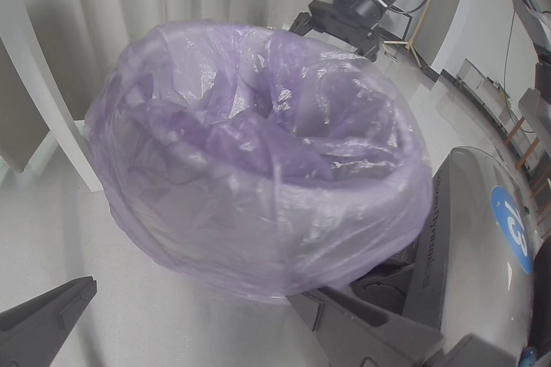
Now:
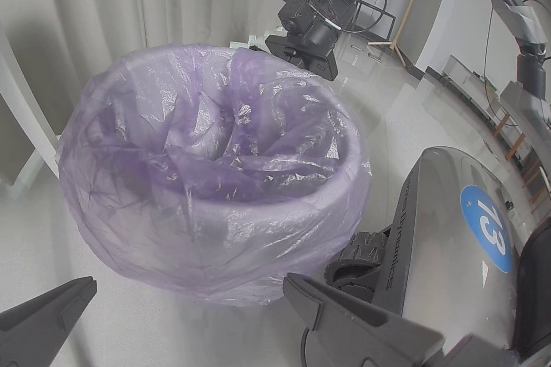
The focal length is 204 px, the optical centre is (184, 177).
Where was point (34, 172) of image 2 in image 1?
[46, 159]
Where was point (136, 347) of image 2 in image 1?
[151, 345]
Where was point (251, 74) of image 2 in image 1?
[292, 56]
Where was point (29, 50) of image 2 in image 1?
[44, 29]
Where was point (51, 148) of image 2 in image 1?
[67, 130]
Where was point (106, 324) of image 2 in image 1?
[120, 321]
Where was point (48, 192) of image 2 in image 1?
[59, 181]
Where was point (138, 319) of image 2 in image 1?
[154, 316]
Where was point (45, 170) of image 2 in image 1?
[57, 156]
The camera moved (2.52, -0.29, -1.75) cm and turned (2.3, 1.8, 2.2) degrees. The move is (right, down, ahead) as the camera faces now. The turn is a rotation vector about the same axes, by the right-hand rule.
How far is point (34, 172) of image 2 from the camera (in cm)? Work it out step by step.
Same point in image 1: (46, 159)
Lens distortion: too large to triangulate
Estimated depth ≈ 43.7 cm
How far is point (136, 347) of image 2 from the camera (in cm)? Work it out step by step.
Same point in image 1: (151, 345)
Lens distortion: too large to triangulate
Estimated depth ≈ 22.8 cm
